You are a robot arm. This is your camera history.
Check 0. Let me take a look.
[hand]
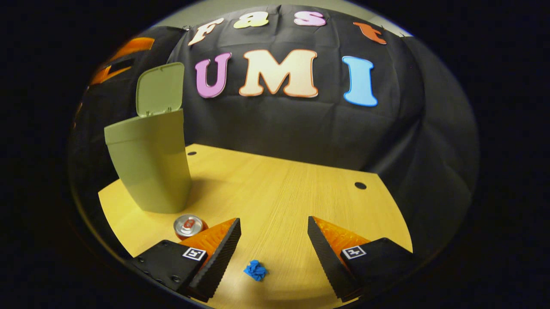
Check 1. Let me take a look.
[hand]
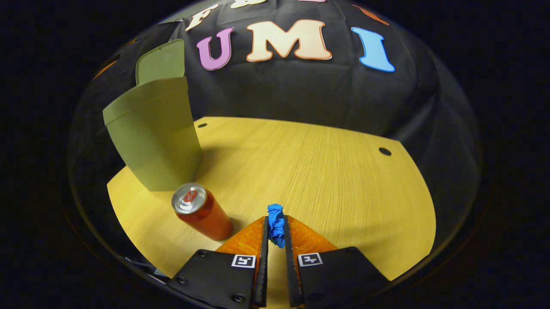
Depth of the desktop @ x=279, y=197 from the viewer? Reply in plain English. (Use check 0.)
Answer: About 423 millimetres from the camera.
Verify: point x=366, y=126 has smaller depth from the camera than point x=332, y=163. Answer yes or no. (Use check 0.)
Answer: yes
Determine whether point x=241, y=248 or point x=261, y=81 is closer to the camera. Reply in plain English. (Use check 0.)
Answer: Point x=241, y=248 is closer.
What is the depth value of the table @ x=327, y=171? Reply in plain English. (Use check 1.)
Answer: Around 343 millimetres.
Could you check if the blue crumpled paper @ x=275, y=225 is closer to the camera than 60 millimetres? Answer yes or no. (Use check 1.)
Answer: no
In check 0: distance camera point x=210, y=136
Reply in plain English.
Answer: 757 millimetres, roughly.
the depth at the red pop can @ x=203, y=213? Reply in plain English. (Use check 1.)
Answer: 135 millimetres.
